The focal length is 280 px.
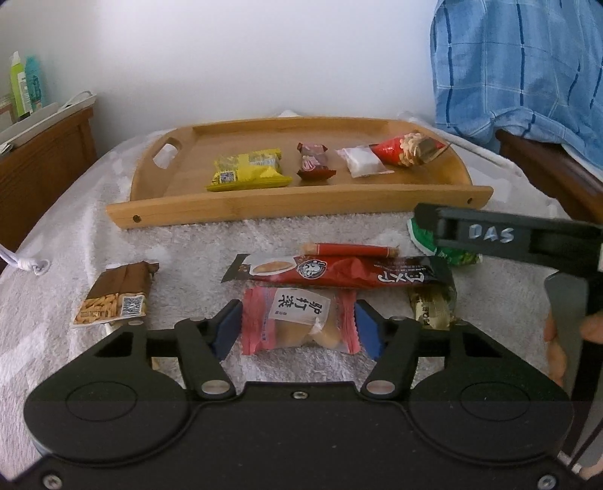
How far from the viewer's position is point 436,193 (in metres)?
0.238

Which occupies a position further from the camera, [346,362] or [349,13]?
[349,13]

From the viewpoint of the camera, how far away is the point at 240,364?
14.7cm

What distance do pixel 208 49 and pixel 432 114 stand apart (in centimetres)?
56.7

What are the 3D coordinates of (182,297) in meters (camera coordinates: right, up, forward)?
(-0.079, -0.041, 0.177)

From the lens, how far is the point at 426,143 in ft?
0.888

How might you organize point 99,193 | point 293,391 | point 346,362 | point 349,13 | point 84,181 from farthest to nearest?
point 349,13 > point 84,181 > point 99,193 > point 346,362 > point 293,391

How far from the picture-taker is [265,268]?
7.25 inches

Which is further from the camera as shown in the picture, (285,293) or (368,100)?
(368,100)

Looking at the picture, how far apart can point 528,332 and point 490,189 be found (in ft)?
0.509

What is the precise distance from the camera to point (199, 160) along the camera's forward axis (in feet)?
1.081

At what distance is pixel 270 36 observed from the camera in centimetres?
49.3

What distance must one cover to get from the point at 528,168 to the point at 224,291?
0.629 metres

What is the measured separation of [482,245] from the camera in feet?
0.397

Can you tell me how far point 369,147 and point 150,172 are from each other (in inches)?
9.77

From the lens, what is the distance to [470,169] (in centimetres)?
35.7

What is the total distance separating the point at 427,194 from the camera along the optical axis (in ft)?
0.780

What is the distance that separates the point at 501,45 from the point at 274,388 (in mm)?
728

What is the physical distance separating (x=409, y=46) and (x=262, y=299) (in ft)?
2.174

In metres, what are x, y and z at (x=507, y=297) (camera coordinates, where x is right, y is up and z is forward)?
(0.163, -0.047, 0.174)

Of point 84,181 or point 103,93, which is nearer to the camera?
point 84,181

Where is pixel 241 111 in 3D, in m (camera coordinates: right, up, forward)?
(-0.136, 0.291, 0.597)

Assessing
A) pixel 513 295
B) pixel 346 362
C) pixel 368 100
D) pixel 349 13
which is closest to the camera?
pixel 346 362
